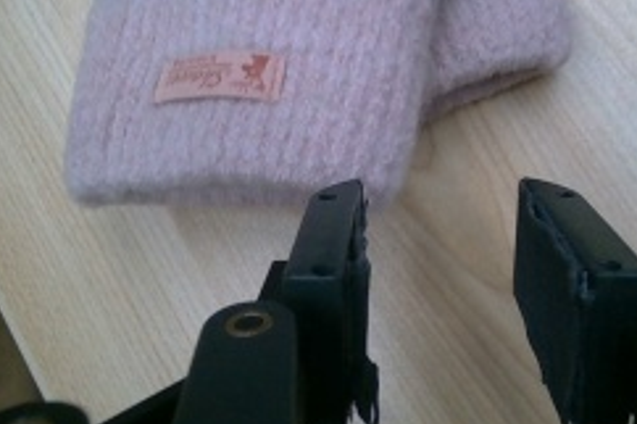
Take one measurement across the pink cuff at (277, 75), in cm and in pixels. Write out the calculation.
True size ≈ 7.7 cm
Edge pixels: (80, 74), (425, 77)
Size in pixels = √((425 − 80)² + (77 − 74)²) = 345 px
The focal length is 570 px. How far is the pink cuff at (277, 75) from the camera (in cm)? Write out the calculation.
Distance = focal length × true size / size in pixels = 570 × 7.7 / 345 = 12.7 cm
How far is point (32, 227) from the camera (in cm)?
15.7
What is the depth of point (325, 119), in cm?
11.6
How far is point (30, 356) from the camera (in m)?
0.15
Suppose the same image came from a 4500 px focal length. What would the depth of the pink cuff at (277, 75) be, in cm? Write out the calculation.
Distance = focal length × true size / size in pixels = 4500 × 7.7 / 345 = 100.4 cm
